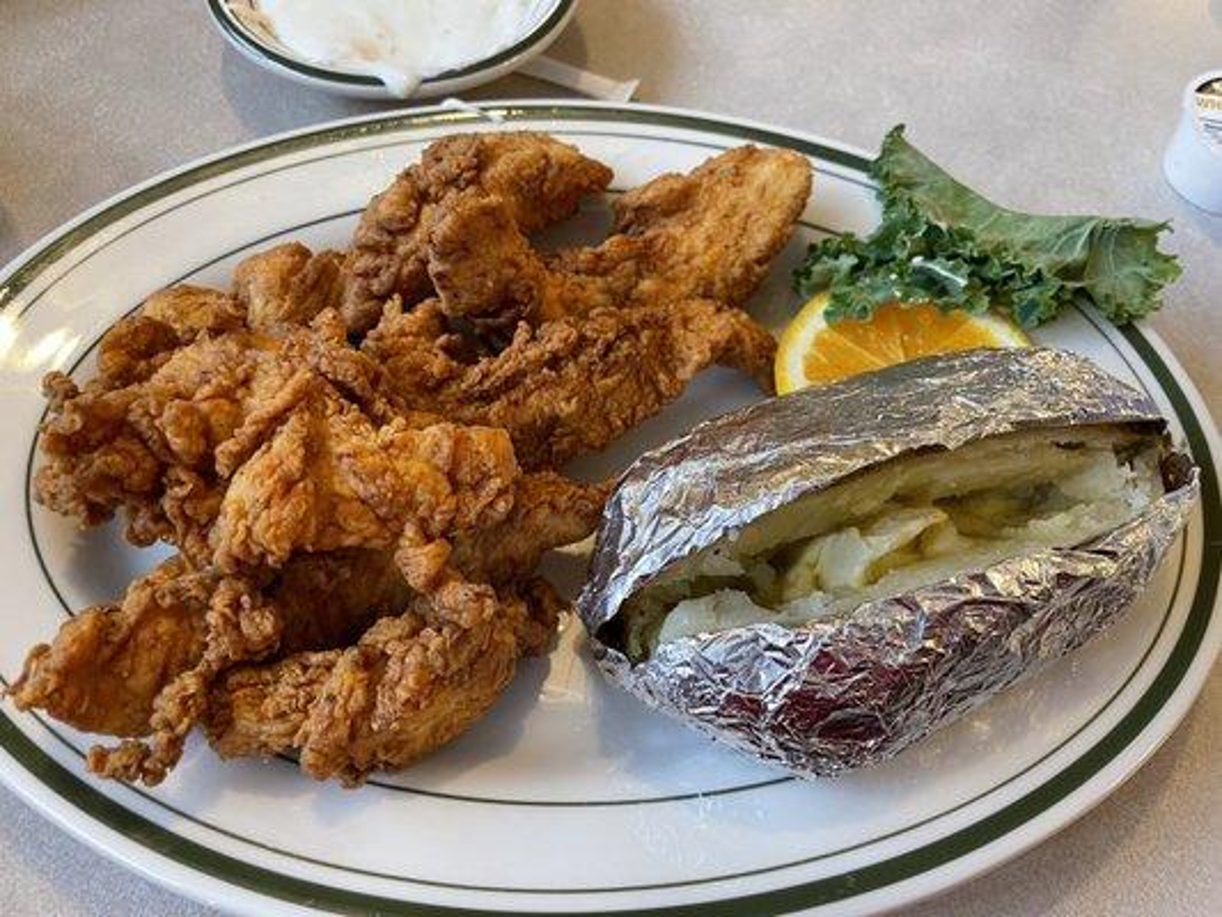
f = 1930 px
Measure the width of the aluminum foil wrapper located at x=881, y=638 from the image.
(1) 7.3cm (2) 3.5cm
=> 1
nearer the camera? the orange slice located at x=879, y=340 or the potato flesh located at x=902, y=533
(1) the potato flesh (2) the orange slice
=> 1
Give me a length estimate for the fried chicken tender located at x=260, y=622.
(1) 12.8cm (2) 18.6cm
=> 1
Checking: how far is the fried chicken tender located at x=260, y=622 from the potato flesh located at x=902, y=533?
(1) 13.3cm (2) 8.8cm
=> 1
